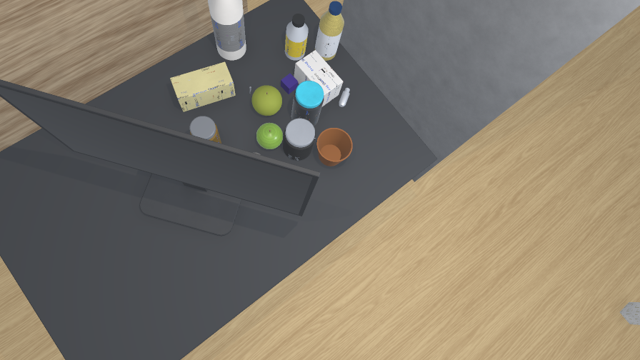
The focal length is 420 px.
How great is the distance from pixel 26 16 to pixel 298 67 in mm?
685

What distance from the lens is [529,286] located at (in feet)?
5.965

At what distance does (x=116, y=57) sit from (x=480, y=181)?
5.092 ft

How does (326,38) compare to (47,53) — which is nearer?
(326,38)

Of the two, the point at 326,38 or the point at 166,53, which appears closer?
the point at 326,38

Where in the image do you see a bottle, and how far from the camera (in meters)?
[296,38], 1.040 meters

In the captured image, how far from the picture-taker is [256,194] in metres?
0.847

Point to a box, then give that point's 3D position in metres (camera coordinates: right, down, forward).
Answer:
(318,74), at (-0.003, -0.262, 1.048)

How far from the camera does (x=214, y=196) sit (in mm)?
1000

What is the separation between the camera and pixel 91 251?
0.944 m

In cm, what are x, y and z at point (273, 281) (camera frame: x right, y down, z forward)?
(-10.8, 23.4, 97.5)

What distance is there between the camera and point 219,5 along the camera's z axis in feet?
3.011

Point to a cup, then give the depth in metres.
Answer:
[333,146], 1.078 metres

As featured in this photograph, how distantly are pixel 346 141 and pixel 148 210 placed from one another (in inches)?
19.36

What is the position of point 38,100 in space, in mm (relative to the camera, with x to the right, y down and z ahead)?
(-421, -119, 631)

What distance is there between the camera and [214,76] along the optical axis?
3.343ft

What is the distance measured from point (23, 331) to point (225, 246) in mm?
1101

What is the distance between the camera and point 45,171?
979 millimetres

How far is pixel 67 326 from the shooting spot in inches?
35.36

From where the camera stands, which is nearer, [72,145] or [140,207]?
[72,145]
